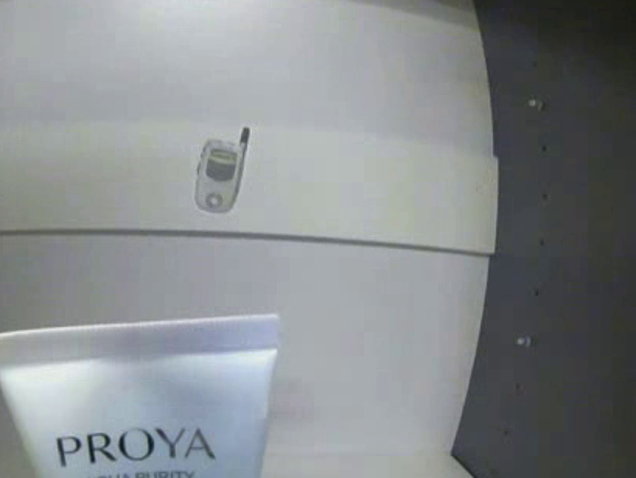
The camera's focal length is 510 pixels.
What is the depth value of the white back wall at (227, 274)?
Approximately 29.1 cm.
Quick one: point (478, 206) or point (89, 293), which is farther out from the camera?
My answer is point (478, 206).
20 cm: is point (114, 120) farther than that from the camera? (Y/N)
Y.
